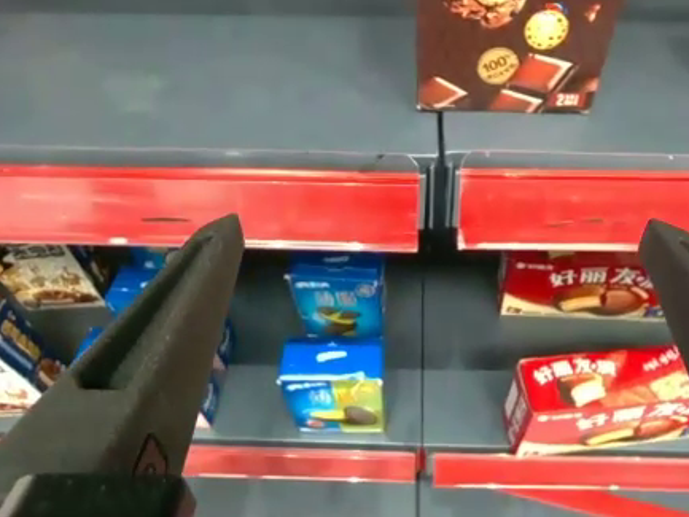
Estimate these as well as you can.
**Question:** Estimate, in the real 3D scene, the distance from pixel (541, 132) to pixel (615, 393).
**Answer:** Straight line: 33.1 cm.

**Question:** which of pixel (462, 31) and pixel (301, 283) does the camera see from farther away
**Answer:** Pixel (301, 283) is further away.

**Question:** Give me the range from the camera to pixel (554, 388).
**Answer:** 47.6 cm.

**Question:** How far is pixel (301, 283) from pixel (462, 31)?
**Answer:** My estimate is 38.4 cm.

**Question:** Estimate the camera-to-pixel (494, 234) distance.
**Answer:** Somewhere near 24.8 cm.

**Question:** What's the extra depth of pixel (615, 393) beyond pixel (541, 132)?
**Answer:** I'd say 22.1 cm.

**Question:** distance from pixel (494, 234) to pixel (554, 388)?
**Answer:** Somewhere around 29.4 cm.

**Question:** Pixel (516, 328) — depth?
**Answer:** About 63.7 cm from the camera.

